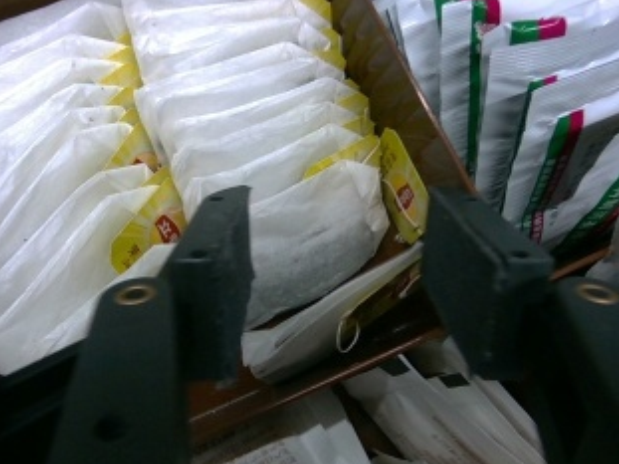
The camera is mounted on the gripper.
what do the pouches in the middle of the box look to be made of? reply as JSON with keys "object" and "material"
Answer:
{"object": "pouches", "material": "thin paper"}
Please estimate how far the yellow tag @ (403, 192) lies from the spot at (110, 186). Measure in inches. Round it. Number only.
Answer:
3
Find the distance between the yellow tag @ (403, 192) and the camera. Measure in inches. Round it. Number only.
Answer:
5
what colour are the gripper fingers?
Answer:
black or very dark grey
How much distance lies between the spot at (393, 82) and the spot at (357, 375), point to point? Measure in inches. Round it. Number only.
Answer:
3
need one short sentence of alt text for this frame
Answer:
A gripper reaches over a box of tea bags lined up in rows, with more packets around it.
